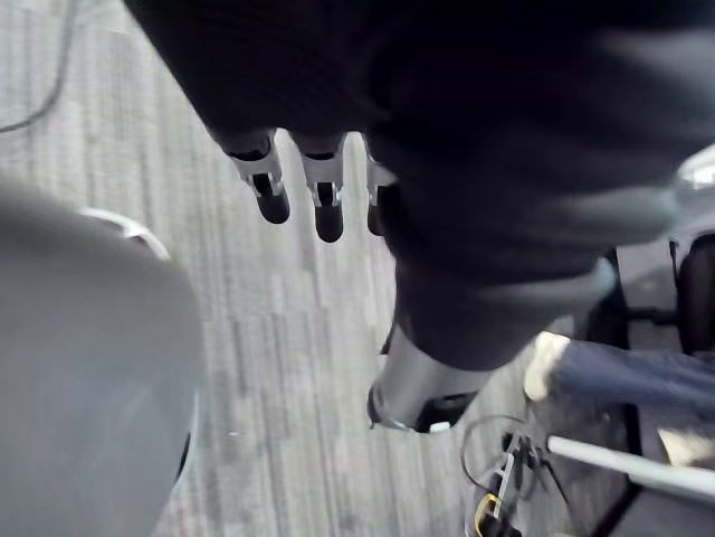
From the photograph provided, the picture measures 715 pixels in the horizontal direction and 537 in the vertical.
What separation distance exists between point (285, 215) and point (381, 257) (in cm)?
58.8

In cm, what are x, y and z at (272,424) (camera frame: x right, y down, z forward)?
(-16.4, 24.9, 57.3)

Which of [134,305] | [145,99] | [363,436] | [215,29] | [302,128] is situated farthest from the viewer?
[363,436]

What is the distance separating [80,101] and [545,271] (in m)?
0.610

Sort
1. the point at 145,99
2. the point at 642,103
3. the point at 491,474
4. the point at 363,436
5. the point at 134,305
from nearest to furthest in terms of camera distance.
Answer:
the point at 642,103, the point at 134,305, the point at 145,99, the point at 363,436, the point at 491,474

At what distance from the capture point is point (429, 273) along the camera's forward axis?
70 millimetres

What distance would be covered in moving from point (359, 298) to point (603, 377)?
2.422 feet

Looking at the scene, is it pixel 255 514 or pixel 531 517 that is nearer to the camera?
pixel 255 514

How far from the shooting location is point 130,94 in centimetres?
47.8

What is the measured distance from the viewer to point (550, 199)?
5.2 centimetres

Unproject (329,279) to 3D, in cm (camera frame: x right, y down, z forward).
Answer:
(-7.8, 0.1, 67.2)

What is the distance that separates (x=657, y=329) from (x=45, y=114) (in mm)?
1661

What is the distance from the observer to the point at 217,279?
536mm

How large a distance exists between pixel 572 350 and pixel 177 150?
1.090 metres

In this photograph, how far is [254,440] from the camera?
1.812 feet

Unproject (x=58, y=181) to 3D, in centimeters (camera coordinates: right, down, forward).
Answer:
(-39.3, -12.3, 42.3)

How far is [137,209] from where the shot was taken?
474 mm

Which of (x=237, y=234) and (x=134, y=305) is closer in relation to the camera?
(x=134, y=305)

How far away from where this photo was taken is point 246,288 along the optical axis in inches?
22.21

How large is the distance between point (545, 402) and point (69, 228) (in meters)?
1.319

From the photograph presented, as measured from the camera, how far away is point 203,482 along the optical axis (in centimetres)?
50.0

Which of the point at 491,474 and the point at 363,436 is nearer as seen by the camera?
the point at 363,436

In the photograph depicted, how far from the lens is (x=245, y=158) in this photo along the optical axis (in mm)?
125
